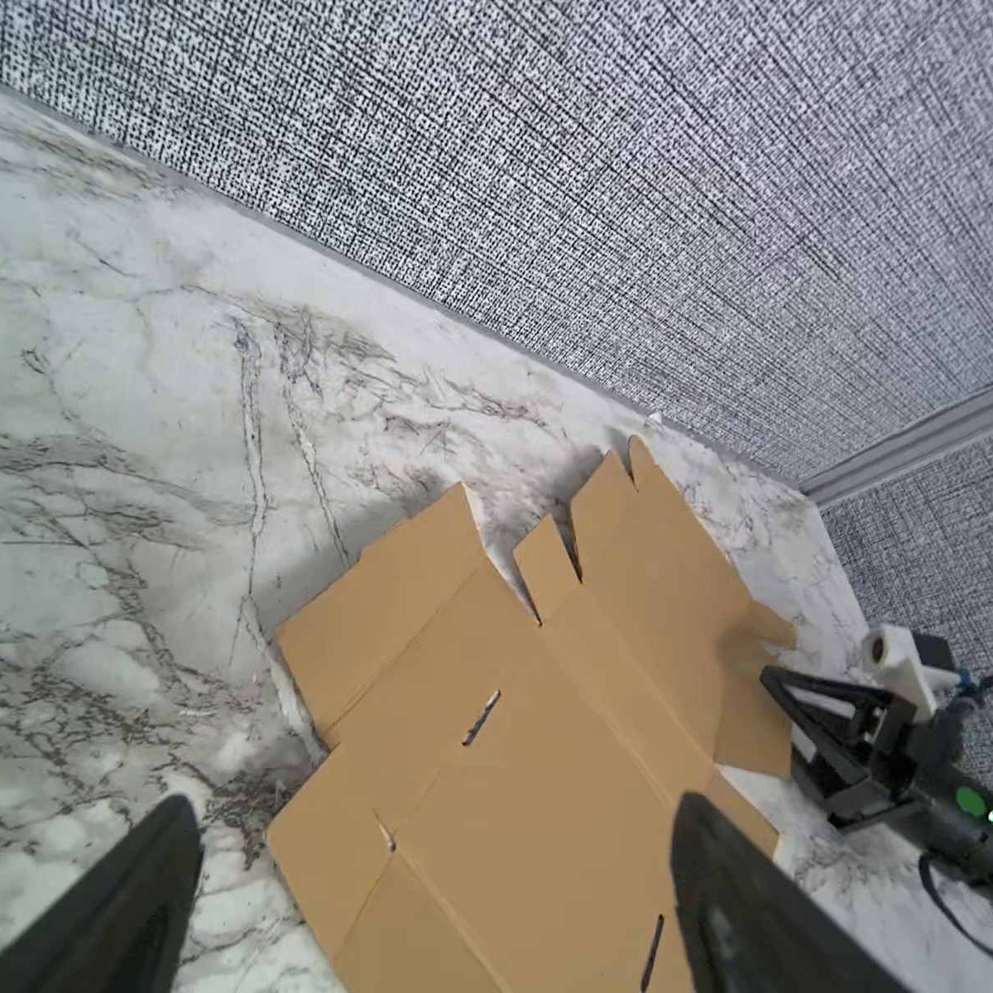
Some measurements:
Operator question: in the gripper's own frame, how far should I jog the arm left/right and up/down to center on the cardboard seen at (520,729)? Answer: right by 5.0 cm, down by 14.5 cm
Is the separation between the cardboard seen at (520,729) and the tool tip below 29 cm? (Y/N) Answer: Y
